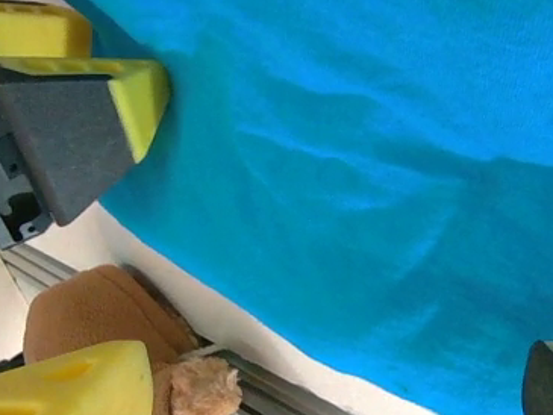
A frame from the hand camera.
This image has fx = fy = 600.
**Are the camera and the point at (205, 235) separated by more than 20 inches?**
No.

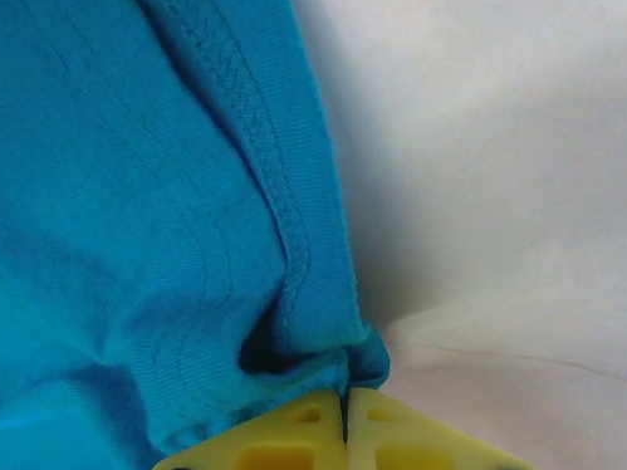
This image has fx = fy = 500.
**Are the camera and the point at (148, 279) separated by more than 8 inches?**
No.

